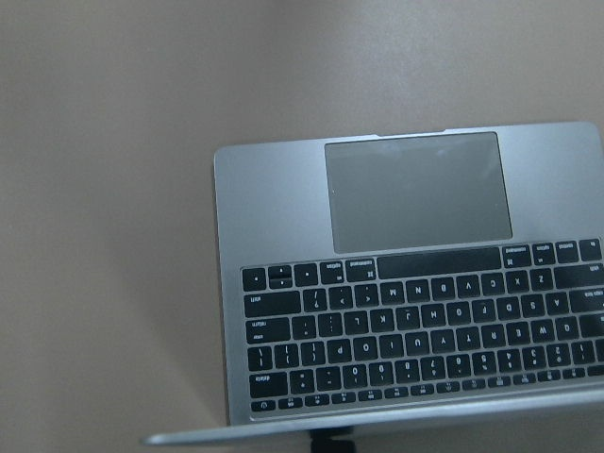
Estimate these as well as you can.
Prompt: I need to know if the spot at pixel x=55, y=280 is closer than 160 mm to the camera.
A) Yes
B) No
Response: B

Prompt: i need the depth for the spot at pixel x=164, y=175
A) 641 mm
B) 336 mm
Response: B

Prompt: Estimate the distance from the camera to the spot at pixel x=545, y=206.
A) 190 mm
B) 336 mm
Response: B

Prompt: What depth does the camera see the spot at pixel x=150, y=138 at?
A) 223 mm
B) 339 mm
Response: B

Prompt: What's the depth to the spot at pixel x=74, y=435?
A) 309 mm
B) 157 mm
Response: A

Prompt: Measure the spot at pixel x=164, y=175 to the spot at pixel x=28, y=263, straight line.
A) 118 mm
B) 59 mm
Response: A

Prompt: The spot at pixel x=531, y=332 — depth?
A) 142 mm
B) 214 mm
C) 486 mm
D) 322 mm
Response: D

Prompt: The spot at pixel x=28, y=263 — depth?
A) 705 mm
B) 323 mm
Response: B

